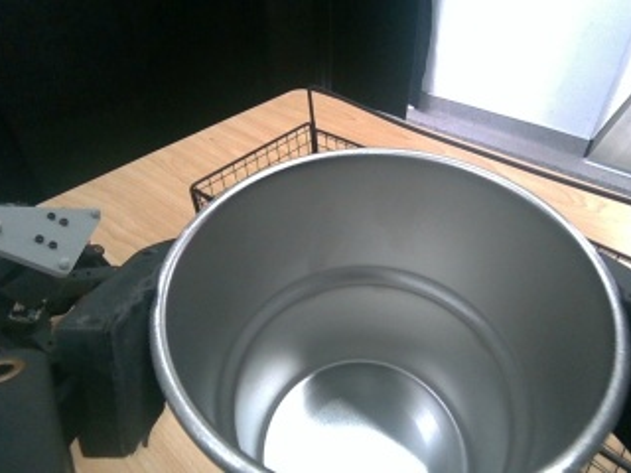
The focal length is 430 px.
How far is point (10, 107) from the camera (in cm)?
100.5
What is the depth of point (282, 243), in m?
0.10
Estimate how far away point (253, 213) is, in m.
0.10
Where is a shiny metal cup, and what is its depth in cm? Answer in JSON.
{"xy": [393, 337], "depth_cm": 12.4}
